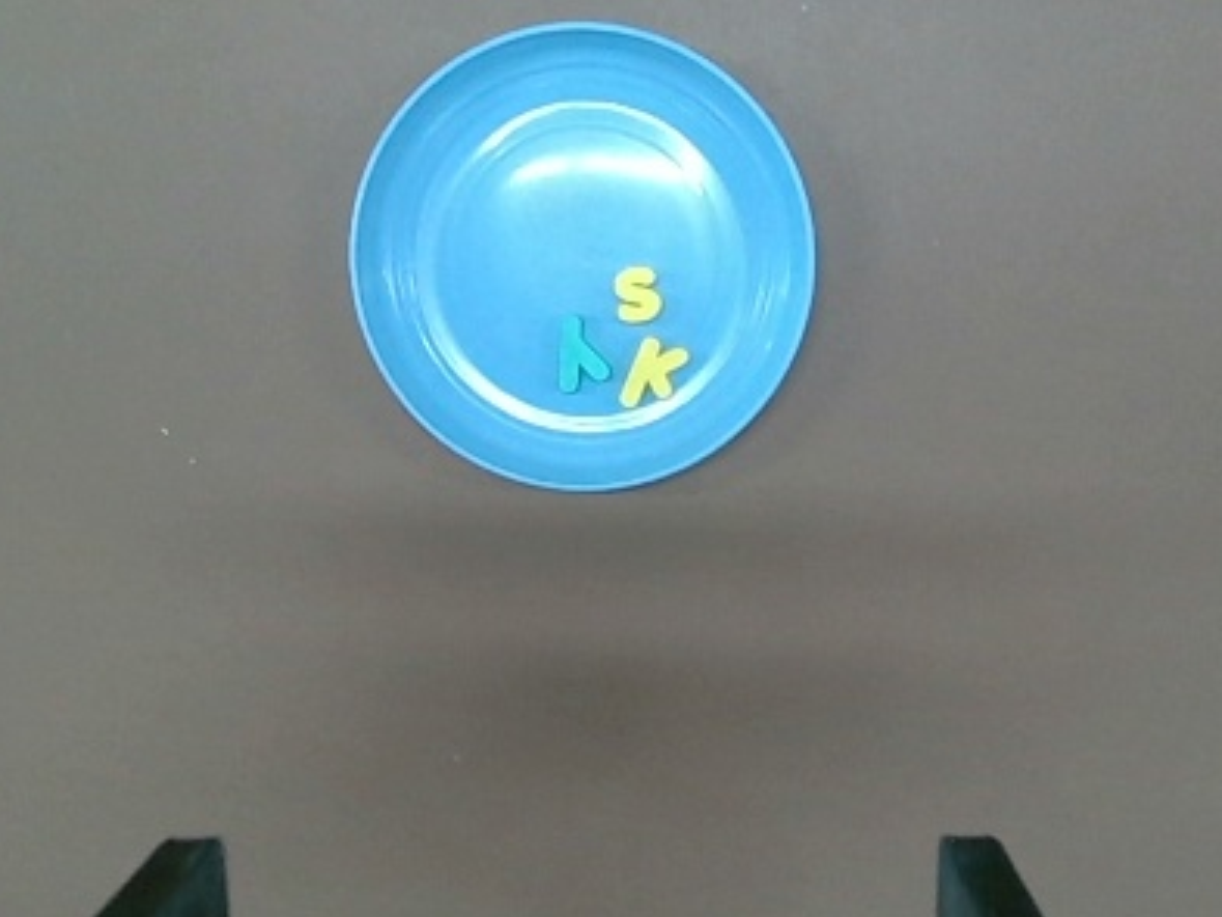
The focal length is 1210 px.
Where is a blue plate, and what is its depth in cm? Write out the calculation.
Pixel: (433, 321)
Edge pixels: (478, 465), (687, 48)
Apparent span = √((687 − 478)² + (465 − 48)²) = 466 px
Physical span ≈ 19.8 cm
Depth = focal length × physical span / apparent span = 1210 × 19.8 / 466 = 51.4 cm
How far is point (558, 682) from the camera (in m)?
0.559
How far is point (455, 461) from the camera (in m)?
0.547
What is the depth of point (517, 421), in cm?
53.4
